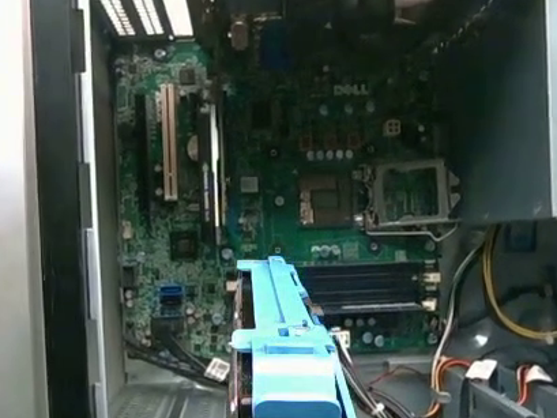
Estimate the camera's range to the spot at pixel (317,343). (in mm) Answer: 119 mm.
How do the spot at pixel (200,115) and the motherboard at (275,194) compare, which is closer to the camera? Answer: The spot at pixel (200,115).
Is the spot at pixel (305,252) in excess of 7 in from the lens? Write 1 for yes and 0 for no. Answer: 1
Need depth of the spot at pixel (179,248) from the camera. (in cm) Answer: 40.8 cm.
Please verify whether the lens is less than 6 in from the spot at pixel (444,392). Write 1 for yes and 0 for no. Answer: 0
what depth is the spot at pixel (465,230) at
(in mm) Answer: 437 mm.
